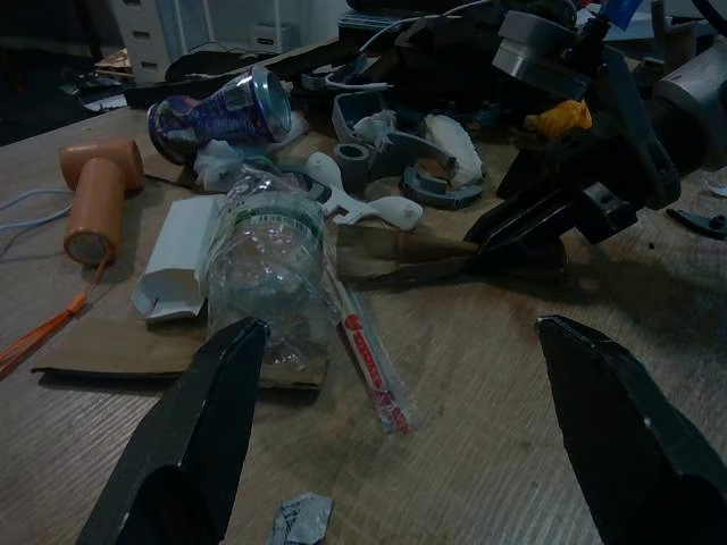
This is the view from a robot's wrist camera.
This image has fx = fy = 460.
Next: point (532, 208) or point (138, 353), which is closer to the camera?
Answer:
point (138, 353)
Determine the distance from the small crumpled foil scrap at (298, 521) to point (499, 400).
Answer:
roughly 10.2 centimeters
Measure how far point (467, 407) and point (419, 283) are from each other.
Answer:
roughly 8.7 centimeters
